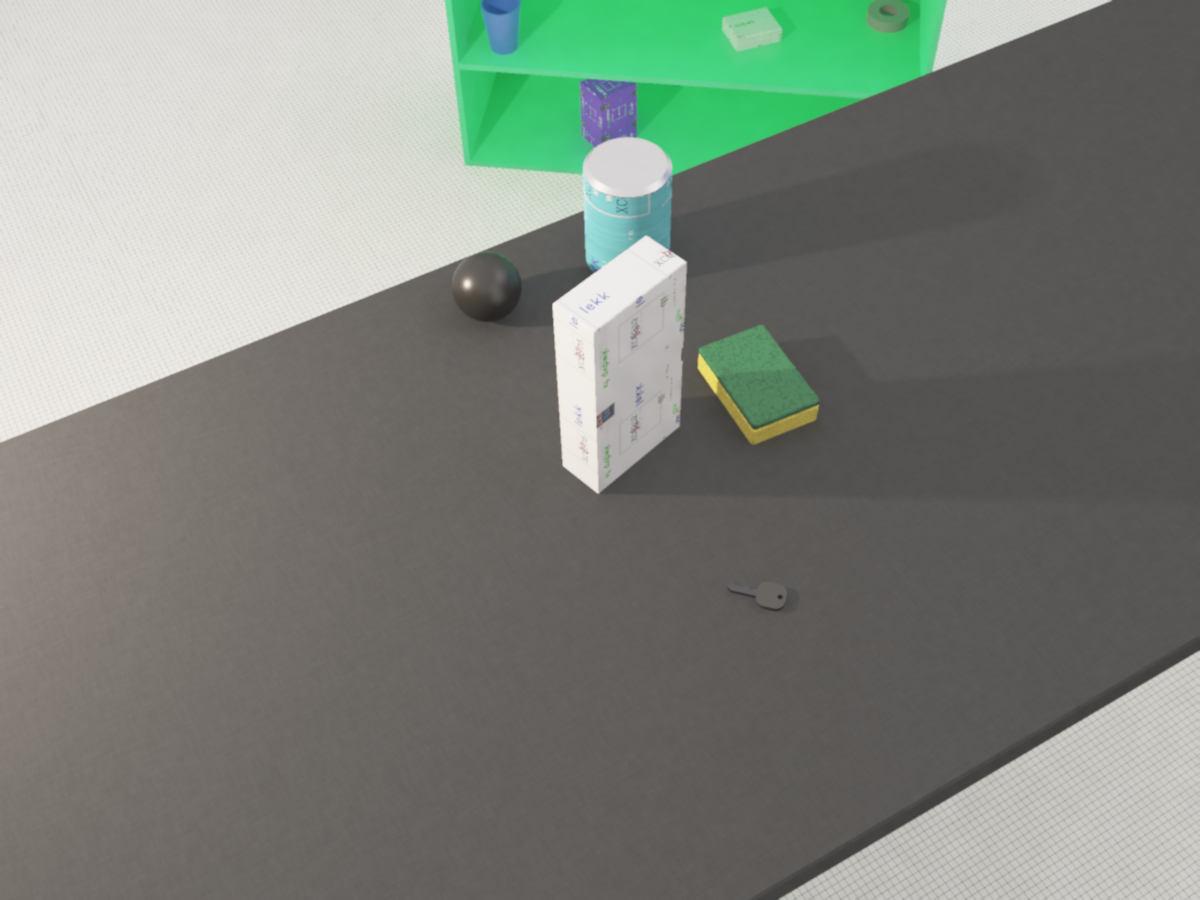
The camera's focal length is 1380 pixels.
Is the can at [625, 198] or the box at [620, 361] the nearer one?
box
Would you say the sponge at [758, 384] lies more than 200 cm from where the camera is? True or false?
False.
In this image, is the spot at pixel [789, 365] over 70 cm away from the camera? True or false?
True.
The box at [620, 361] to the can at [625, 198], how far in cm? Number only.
20.5
